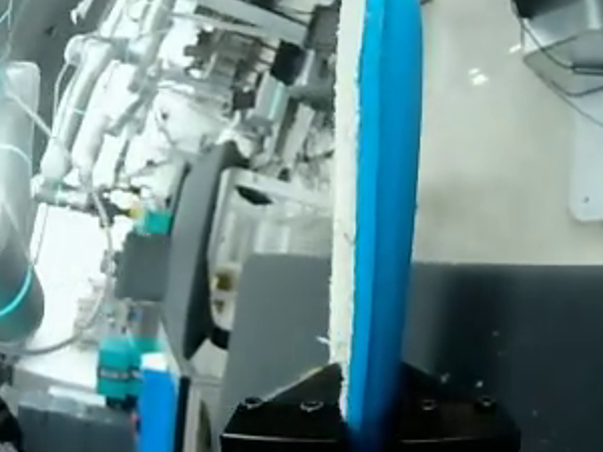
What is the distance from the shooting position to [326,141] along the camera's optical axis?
2274 mm

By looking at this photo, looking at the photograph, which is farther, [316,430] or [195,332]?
[195,332]

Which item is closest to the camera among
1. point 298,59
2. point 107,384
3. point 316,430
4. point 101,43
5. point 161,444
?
point 316,430

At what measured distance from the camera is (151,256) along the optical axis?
2228 mm

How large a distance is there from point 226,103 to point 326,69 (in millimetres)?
1685

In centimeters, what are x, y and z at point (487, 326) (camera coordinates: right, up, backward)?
(10.8, -6.1, -23.0)

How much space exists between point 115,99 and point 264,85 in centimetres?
131.2

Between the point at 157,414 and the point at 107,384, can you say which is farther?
the point at 107,384

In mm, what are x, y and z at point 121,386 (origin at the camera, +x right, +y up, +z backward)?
(-886, -765, -1817)

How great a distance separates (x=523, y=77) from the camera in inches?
45.44

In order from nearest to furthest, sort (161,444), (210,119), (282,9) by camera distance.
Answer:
(161,444) < (282,9) < (210,119)

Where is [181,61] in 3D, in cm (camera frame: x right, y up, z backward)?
(-115.5, 150.7, -365.5)

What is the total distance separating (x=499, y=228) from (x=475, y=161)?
0.27m

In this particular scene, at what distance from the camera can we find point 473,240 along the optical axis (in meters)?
1.23

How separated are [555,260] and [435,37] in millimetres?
1213

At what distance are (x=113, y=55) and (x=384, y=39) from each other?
154.4 cm

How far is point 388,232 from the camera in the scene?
7.6 centimetres

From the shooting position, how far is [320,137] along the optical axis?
7.844 feet

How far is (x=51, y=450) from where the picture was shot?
143.6 centimetres

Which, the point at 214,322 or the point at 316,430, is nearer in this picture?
the point at 316,430

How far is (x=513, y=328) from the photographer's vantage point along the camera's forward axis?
0.21 metres

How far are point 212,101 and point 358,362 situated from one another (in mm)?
4006

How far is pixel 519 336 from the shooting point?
0.21m
